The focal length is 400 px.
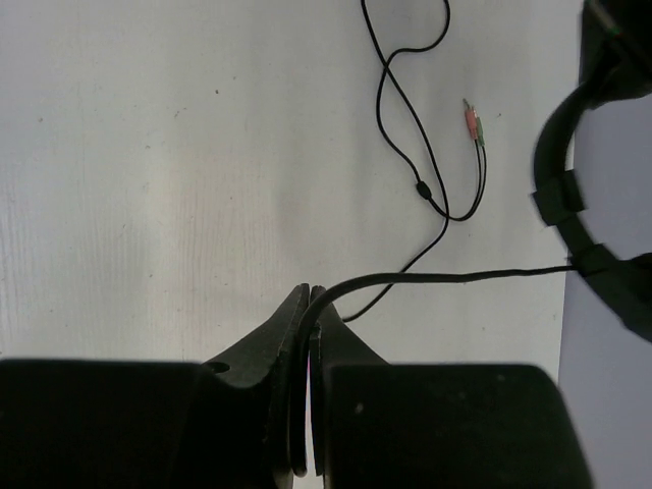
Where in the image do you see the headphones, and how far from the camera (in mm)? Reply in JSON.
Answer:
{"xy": [559, 173], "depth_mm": 235}

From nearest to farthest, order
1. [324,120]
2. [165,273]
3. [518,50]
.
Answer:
[165,273], [324,120], [518,50]

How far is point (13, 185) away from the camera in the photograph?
0.256 meters

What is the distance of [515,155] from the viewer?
19.86 inches

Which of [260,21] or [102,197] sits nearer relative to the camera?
[102,197]

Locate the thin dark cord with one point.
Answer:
[448, 276]

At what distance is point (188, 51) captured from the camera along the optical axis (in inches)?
11.89

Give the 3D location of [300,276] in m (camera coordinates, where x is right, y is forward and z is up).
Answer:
(-0.024, 0.366, -0.024)

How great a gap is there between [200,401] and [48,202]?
0.971 feet

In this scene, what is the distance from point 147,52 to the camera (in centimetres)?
28.8

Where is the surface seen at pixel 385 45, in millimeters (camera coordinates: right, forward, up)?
(58, 391, 203)

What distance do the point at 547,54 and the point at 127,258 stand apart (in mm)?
560

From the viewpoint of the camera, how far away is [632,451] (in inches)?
20.68

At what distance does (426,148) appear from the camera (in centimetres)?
42.9

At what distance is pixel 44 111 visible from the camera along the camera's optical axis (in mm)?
260

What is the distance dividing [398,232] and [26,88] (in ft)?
1.074

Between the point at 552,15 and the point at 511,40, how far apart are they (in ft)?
0.306

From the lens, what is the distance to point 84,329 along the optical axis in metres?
0.282

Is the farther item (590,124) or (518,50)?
(590,124)
